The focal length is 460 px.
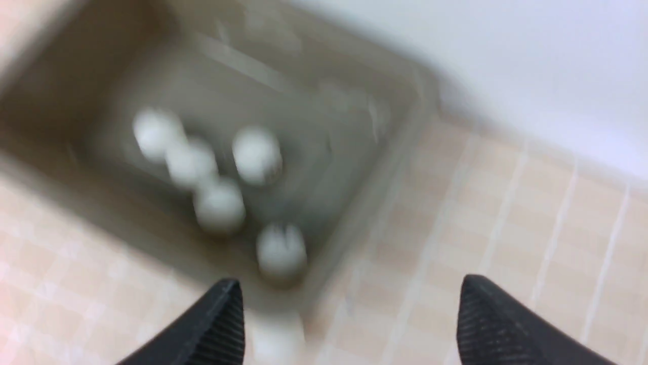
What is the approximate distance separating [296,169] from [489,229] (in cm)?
17.4

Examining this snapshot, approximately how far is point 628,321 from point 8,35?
0.622 m

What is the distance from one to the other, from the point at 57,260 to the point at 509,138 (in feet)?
1.330

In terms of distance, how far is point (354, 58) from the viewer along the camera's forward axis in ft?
1.209

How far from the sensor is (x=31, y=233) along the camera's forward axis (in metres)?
0.396

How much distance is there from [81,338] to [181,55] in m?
0.264

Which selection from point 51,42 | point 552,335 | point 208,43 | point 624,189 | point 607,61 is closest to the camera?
point 552,335

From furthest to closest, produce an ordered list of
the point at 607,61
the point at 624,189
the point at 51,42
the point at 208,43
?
1. the point at 208,43
2. the point at 624,189
3. the point at 51,42
4. the point at 607,61

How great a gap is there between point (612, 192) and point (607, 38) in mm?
175

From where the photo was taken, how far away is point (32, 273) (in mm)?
387

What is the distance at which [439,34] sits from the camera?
343 millimetres

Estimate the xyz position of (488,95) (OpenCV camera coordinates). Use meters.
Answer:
(0.134, -0.083, 0.400)

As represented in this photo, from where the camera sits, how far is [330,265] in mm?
298

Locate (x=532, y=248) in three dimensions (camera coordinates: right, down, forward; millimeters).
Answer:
(168, 49, 389)

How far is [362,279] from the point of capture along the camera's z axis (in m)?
0.384

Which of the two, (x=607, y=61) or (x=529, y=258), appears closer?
(x=607, y=61)

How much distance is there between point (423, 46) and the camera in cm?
36.8

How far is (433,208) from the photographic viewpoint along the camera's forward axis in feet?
1.306

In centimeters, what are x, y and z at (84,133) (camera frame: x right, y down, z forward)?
(-22.5, -5.2, 41.6)

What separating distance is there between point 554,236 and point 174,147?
0.329 metres

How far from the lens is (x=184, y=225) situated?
1.287 ft

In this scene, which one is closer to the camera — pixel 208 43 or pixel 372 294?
pixel 372 294

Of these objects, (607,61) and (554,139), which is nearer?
(607,61)
